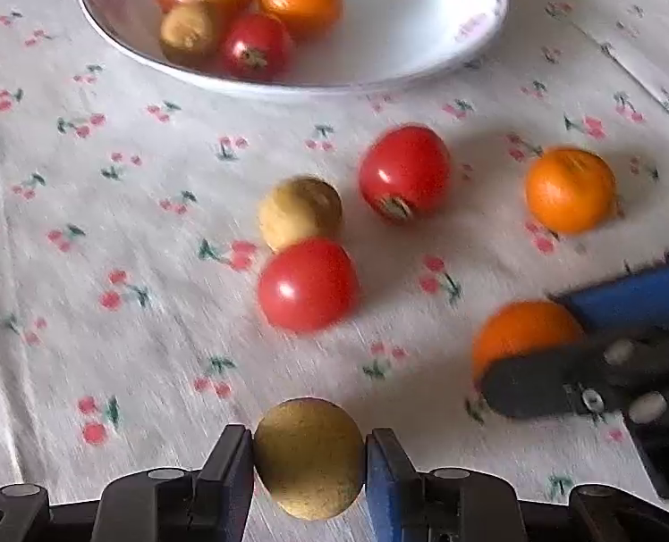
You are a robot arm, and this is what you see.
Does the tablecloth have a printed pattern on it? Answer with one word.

Yes

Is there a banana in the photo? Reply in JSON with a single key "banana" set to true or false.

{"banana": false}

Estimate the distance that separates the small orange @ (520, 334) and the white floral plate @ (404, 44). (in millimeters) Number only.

153

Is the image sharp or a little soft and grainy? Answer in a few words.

A little soft and grainy

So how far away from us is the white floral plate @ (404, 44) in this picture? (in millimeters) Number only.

276

